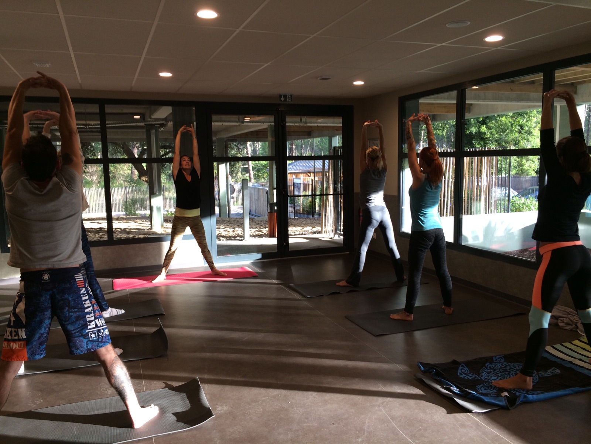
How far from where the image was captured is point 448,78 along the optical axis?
213 inches

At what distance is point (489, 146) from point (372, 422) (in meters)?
3.50

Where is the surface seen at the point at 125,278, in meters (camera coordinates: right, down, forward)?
(-2.20, 0.73, 5.97)

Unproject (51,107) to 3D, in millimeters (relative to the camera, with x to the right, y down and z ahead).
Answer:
(-3061, -1430, 5777)

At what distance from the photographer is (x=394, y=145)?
21.5 ft

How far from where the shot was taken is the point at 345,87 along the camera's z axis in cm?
604

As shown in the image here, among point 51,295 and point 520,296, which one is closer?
point 51,295

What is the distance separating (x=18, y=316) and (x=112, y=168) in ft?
13.8

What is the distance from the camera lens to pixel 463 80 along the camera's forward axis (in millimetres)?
5215

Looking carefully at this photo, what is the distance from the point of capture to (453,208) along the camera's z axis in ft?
18.2

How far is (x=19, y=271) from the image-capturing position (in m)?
5.98

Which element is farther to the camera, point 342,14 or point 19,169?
point 342,14

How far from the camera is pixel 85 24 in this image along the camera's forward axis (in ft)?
10.5

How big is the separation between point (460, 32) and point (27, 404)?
394 cm

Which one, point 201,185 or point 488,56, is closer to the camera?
point 488,56

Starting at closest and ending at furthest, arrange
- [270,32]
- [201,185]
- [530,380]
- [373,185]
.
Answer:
1. [530,380]
2. [270,32]
3. [373,185]
4. [201,185]

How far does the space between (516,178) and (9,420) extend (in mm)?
4667

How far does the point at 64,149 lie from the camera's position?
7.63 ft

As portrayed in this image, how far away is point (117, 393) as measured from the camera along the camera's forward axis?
280 cm

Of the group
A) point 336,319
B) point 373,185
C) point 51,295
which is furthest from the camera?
point 373,185

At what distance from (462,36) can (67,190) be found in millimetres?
3110

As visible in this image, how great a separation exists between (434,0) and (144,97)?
4370 millimetres

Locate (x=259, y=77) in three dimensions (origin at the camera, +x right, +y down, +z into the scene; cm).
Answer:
(-41, -164, 521)
